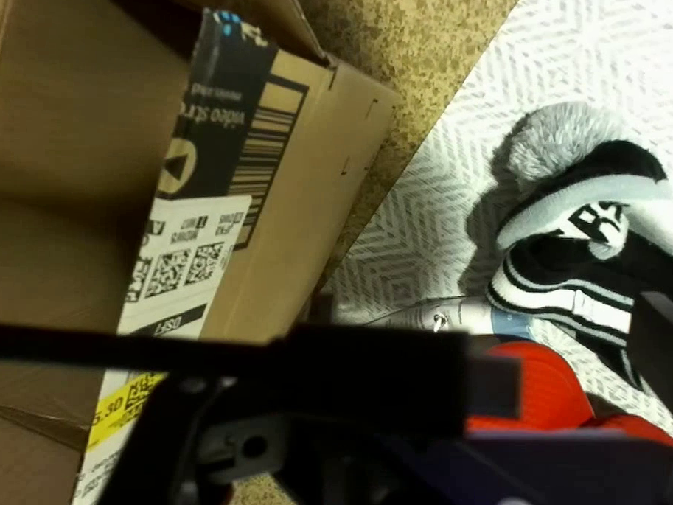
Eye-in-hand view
| point-to-point distance point (487, 279)–the knit hat at (593, 235) | 12.5 centimetres. |
| the knit hat at (593, 235) range from camera | 31.2 centimetres. |
| more distant: the fluffy grey pompom at (560, 136) or point (292, 188) | The fluffy grey pompom at (560, 136). |
| camera distance point (374, 119) minus point (583, 183) | 4.8 centimetres. |
| farther one between point (511, 166) and point (192, 156) | Point (511, 166). |
| farther from camera (point (518, 211) vs point (487, 279)) | Point (487, 279). |
| range point (518, 211) to the fluffy grey pompom at (560, 136) | 6.1 centimetres. |
